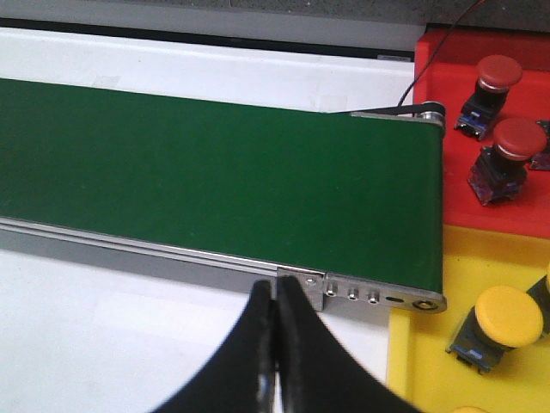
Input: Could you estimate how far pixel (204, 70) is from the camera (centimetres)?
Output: 52.1 cm.
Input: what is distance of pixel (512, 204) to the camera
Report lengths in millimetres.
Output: 384 mm.
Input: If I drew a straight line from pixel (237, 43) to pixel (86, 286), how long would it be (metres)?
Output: 0.345 m.
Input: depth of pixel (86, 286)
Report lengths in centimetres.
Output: 37.3 cm.
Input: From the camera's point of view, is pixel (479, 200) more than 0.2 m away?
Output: Yes.
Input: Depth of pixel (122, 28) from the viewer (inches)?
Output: 22.5 in.
